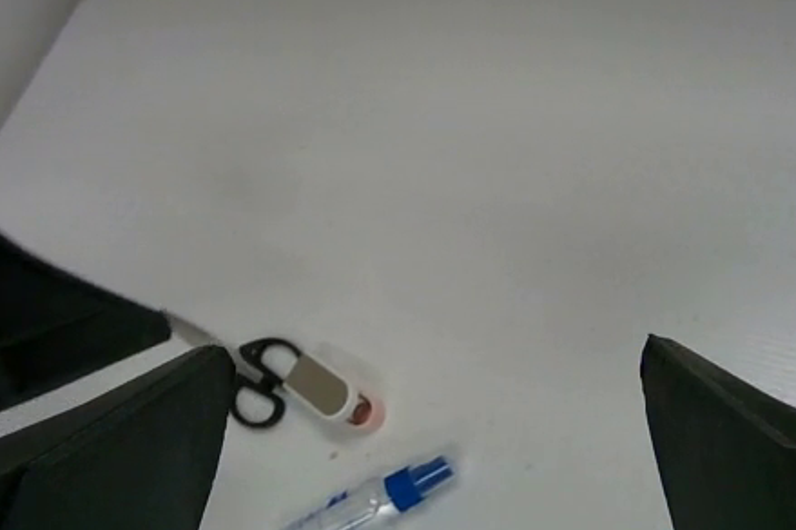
Question: How far sideways must you move the gripper to be aligned with the bottle (m)?
Answer: 0.05 metres left

Question: How much does the wrist need to advance for the fingertips to be even with the bottle (m)?
Answer: approx. 0.07 metres

